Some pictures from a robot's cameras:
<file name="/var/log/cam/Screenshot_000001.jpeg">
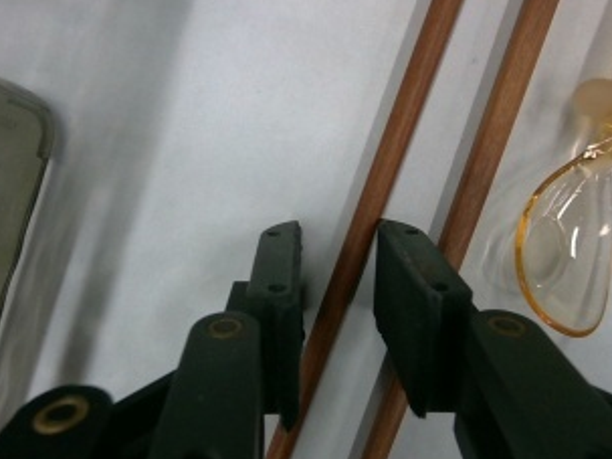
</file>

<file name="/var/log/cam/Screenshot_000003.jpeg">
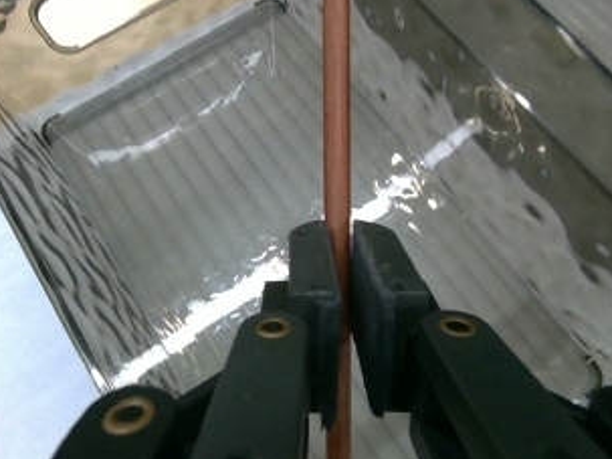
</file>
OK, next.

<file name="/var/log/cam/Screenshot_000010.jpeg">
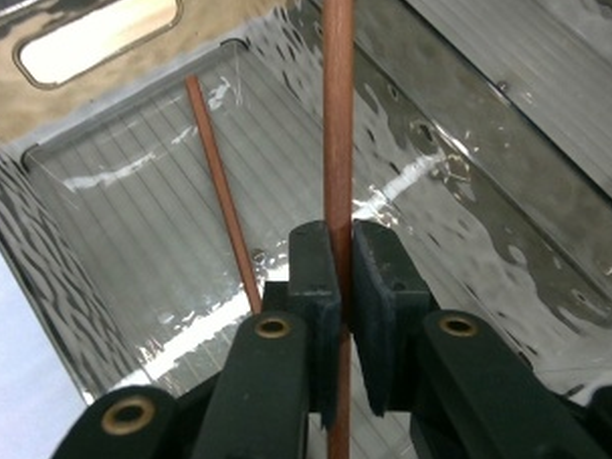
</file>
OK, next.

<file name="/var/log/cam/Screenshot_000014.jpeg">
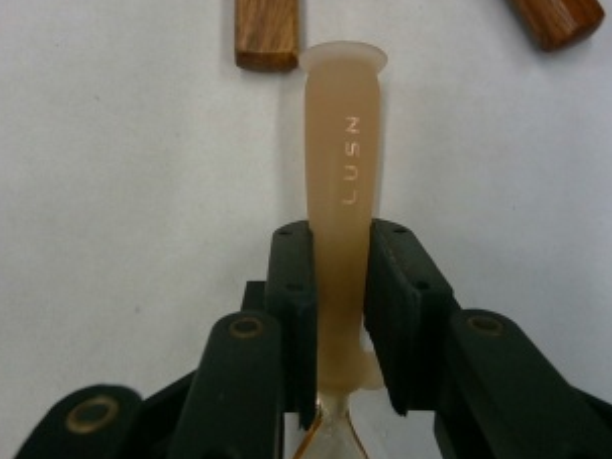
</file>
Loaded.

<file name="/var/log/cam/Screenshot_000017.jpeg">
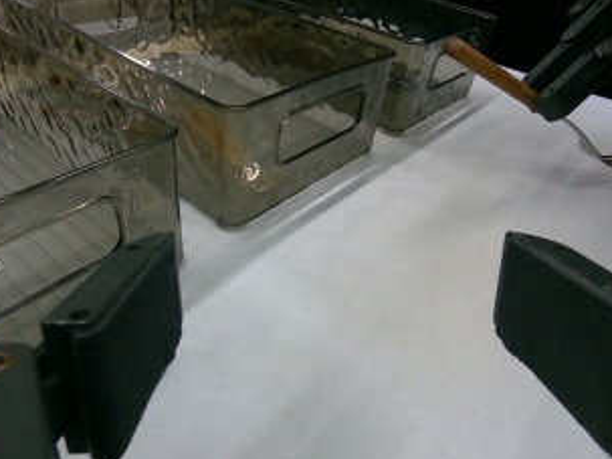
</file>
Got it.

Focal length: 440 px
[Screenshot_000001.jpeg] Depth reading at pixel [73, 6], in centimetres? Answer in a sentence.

I'd say 11.1 centimetres.

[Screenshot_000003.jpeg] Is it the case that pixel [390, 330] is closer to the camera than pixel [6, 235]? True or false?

true

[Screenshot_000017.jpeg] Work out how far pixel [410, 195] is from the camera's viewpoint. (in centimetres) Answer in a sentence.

It's roughly 30.4 centimetres from the lens.

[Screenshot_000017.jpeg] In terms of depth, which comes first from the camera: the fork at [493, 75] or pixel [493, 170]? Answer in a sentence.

It looks like the fork at [493, 75] is nearer.

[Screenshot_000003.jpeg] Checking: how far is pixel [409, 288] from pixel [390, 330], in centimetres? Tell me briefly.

Roughly 0.8 centimetres in a straight line.

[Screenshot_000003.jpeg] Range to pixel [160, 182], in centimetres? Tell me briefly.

Looks like 21.5 centimetres.

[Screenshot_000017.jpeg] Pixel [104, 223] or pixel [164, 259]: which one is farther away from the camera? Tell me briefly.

Farther: pixel [104, 223]

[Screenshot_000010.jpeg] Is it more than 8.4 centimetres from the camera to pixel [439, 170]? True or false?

true

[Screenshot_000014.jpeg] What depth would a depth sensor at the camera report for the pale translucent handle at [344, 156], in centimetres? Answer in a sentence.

It's about 8.3 centimetres away.

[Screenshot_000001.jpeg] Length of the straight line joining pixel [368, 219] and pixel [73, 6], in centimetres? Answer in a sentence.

I get 9.3 centimetres.

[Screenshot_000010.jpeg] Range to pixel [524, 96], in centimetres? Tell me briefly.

Roughly 26.9 centimetres.

